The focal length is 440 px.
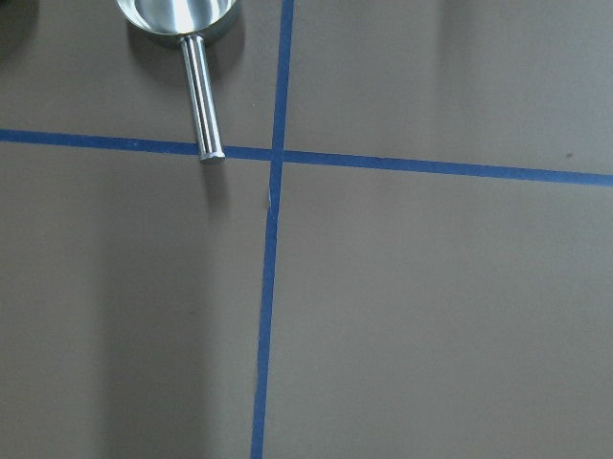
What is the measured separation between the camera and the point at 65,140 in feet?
1.200

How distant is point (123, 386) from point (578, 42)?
0.496 m

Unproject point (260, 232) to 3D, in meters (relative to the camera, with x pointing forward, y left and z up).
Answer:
(0.376, 0.040, -0.004)

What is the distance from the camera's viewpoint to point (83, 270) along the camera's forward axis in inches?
14.47

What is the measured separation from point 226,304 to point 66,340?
13.5 centimetres

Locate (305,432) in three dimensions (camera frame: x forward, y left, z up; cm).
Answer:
(37.9, 0.2, -17.5)

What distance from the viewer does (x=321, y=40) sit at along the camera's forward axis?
378 millimetres

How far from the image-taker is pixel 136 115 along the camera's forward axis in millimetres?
369

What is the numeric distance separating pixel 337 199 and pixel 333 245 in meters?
0.040

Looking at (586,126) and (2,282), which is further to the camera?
(586,126)

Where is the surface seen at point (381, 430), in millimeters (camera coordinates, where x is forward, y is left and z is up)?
(383, -64, -176)

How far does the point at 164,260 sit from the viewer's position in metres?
0.371

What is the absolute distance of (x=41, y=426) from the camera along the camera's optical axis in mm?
366

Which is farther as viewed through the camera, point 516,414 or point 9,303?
point 516,414

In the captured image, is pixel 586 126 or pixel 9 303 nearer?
pixel 9 303

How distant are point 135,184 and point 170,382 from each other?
16.9 centimetres

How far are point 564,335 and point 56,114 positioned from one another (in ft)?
1.560

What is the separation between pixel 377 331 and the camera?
382 mm

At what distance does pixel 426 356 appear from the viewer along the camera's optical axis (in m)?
0.385

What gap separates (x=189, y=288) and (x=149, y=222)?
2.53 inches

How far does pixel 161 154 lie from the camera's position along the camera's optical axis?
0.371 meters
